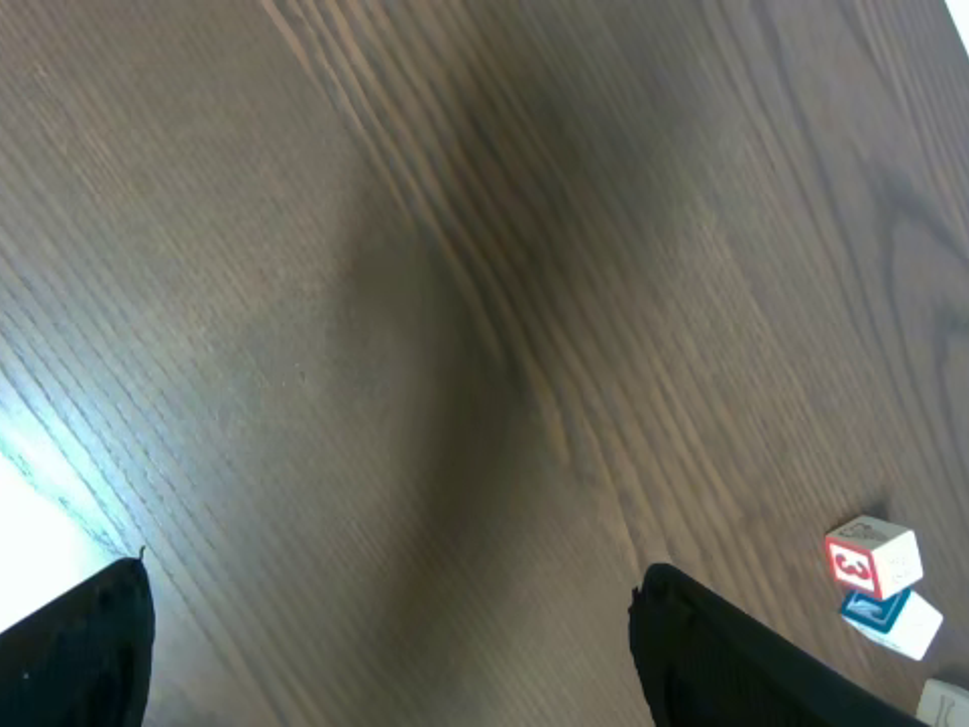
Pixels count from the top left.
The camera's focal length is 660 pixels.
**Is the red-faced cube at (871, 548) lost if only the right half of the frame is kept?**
No.

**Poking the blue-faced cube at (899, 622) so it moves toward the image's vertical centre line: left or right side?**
Right.

